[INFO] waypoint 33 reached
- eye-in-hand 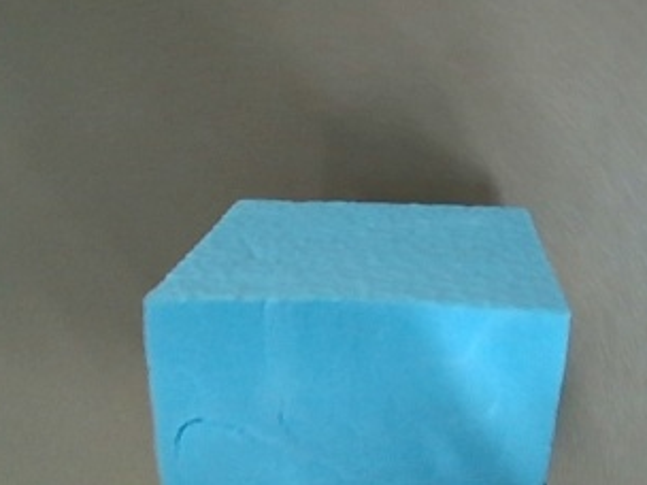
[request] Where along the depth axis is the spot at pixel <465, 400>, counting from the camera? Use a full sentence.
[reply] The spot at pixel <465, 400> appears at a camera distance of 110 mm.
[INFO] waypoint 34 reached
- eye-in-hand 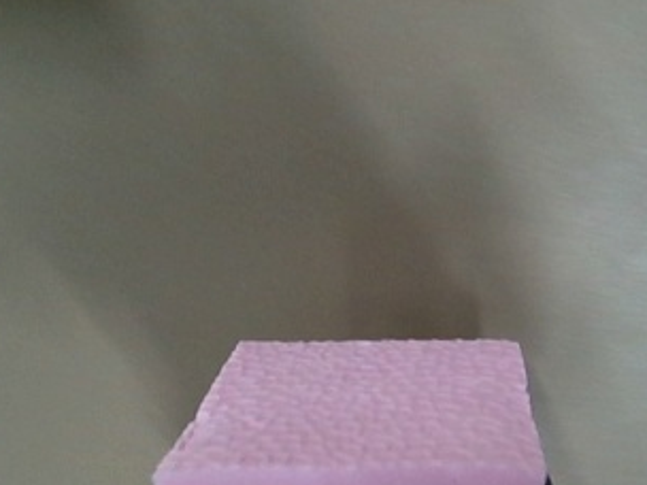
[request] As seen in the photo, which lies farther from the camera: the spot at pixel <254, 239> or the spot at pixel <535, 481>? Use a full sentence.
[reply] Between the spot at pixel <254, 239> and the spot at pixel <535, 481>, the one lying at greater depth is the spot at pixel <254, 239>.
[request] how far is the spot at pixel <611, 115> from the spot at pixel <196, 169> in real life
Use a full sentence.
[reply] The real-world distance between the spot at pixel <196, 169> and the spot at pixel <611, 115> is approximately 96 mm.
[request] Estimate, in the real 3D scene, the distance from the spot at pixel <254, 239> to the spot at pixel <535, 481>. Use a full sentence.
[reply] Between the spot at pixel <254, 239> and the spot at pixel <535, 481>, the distance is 97 mm.
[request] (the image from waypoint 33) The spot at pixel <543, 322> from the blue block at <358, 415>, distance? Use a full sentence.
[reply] The segment joining the spot at pixel <543, 322> and the blue block at <358, 415> has a length of 28 mm.
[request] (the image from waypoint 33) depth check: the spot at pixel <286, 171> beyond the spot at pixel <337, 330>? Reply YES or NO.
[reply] YES
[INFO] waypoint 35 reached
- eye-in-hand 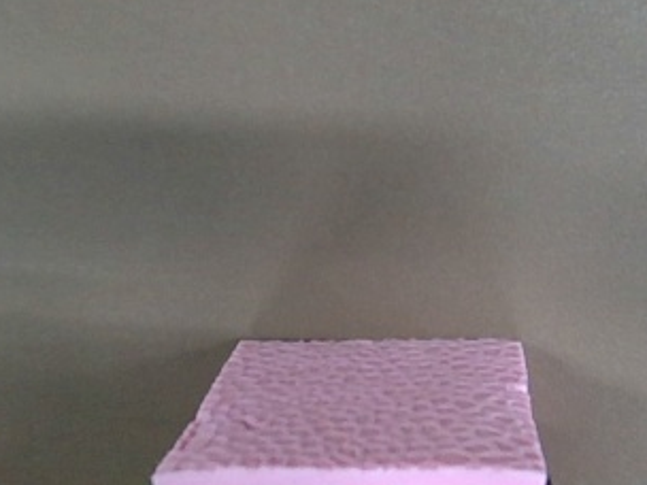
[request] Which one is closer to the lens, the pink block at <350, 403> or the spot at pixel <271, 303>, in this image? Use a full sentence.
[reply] In the depth comparison of the pink block at <350, 403> and the spot at pixel <271, 303>, the closer one is the pink block at <350, 403>.
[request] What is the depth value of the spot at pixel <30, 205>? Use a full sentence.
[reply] The distance from the camera to the spot at pixel <30, 205> is 187 mm.
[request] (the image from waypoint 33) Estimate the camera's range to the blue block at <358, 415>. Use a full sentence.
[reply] The distance between the camera and the blue block at <358, 415> comes out to 112 mm.
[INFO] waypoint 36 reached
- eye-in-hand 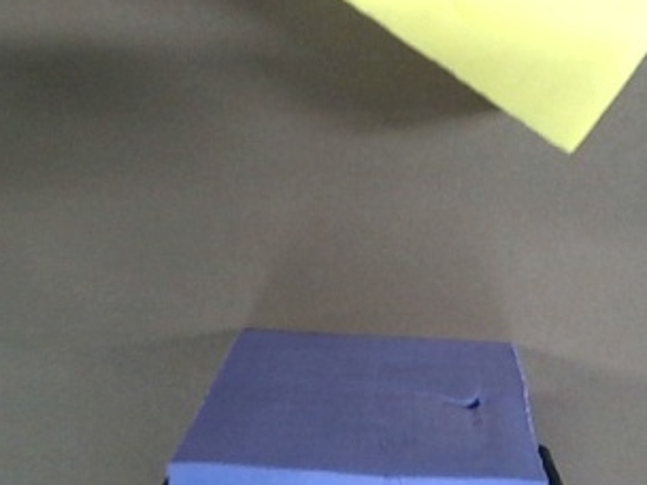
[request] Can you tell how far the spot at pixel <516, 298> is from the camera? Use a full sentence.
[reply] Along the camera's viewing axis, the spot at pixel <516, 298> is 174 mm out.
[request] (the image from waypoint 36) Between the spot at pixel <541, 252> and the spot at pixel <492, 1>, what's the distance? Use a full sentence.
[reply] The spot at pixel <492, 1> lies at a distance from the spot at pixel <541, 252> of about 80 mm.
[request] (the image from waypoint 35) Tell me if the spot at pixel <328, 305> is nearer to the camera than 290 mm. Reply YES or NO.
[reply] YES
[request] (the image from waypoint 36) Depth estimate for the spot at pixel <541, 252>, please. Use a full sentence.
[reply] In camera coordinates, the spot at pixel <541, 252> has a depth of 170 mm.
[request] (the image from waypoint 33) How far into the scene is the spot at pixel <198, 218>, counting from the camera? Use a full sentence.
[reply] The camera sees the spot at pixel <198, 218> at a depth of 190 mm.
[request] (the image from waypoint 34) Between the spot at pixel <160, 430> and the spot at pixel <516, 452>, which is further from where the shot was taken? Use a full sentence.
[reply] Between the spot at pixel <516, 452> and the spot at pixel <160, 430>, the object deeper in the scene is the spot at pixel <160, 430>.
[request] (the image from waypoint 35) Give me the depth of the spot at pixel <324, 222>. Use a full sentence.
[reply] By my estimate, the spot at pixel <324, 222> is 174 mm from the camera.
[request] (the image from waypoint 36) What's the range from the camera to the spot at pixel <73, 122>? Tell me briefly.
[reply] The spot at pixel <73, 122> sits 175 mm from the camera.
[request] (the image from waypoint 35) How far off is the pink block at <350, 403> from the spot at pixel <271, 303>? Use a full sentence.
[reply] The distance separating the spot at pixel <271, 303> and the pink block at <350, 403> is roughly 40 mm.
